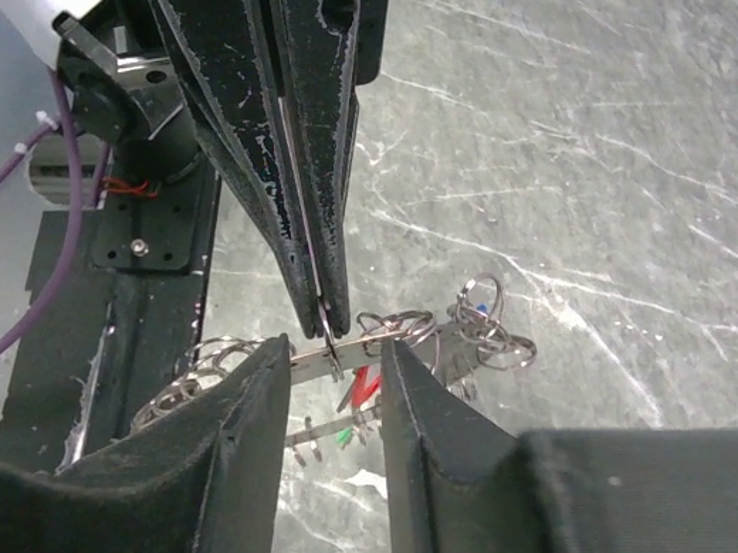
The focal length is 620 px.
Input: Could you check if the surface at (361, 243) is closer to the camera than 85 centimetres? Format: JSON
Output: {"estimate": true}
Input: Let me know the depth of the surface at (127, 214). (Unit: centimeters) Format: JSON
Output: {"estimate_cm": 45.1}
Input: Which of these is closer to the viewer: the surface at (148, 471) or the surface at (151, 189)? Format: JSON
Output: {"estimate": "surface at (148, 471)"}
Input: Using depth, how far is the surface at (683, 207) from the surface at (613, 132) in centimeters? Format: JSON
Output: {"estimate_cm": 8.4}
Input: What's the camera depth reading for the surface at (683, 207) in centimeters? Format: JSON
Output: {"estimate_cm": 48.8}
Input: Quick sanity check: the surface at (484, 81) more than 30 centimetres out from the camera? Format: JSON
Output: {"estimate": true}
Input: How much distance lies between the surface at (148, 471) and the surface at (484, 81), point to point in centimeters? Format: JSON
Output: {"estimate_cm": 51.8}
